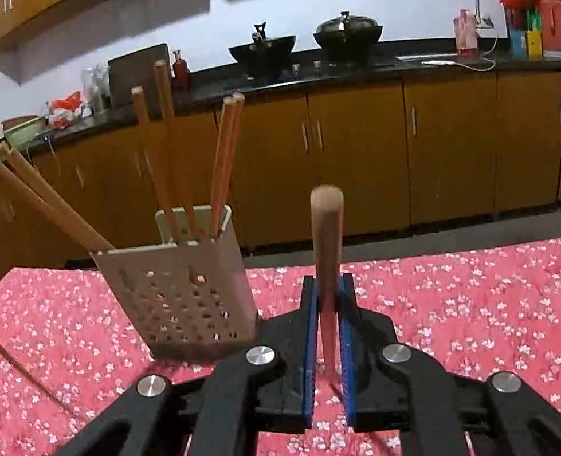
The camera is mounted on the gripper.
Point <468, 92> sits 1.16 metres from the camera.
The straight-line distance between point <365, 345> and point <140, 220> is 1.67 metres.
With point <365, 345> set to zero depth, point <558, 219> sits at 1.23 metres.
Point <140, 220> appears at a camera distance of 1.60 metres.
